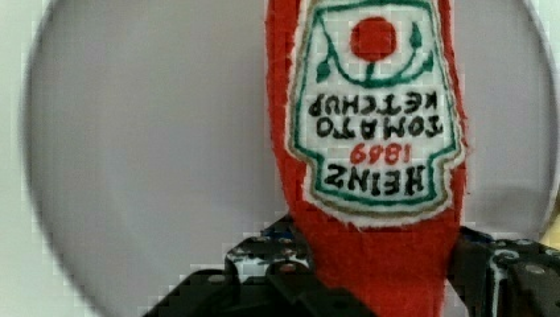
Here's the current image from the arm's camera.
> Depth check: is the spot at 428,16 in front of the spot at 465,42 from the camera's point of view?
Yes.
> Depth check: is the spot at 281,295 in front of the spot at 377,160 from the camera's point of view?
Yes.
> please estimate depth for the spot at 328,185
About 136 millimeters.
> How far from the camera would you say the spot at 374,85 is?
About 131 millimeters.
> Give me the range from the camera to the spot at 400,169.
About 134 millimeters.
